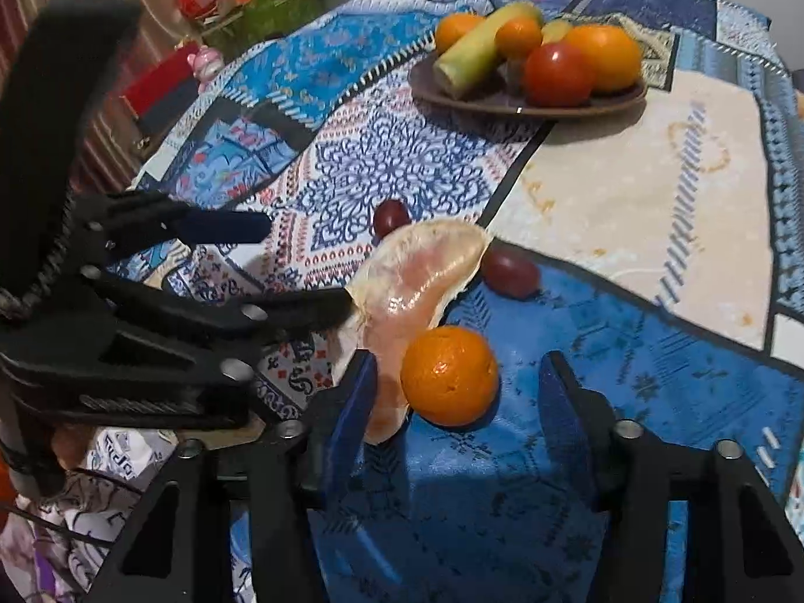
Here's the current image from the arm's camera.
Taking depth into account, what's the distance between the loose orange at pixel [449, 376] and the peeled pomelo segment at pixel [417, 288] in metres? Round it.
0.05 m
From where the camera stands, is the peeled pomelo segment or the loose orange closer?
The loose orange
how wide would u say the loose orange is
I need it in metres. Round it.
0.03 m
